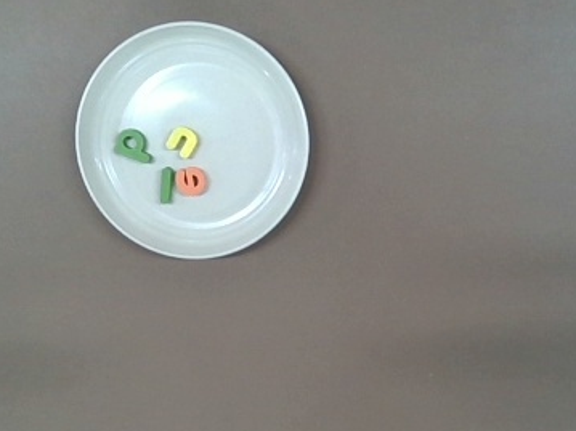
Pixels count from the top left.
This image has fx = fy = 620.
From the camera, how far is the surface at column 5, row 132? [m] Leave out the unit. 0.557
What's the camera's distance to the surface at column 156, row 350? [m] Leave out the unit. 0.585
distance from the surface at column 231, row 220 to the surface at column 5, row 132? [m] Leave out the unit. 0.217
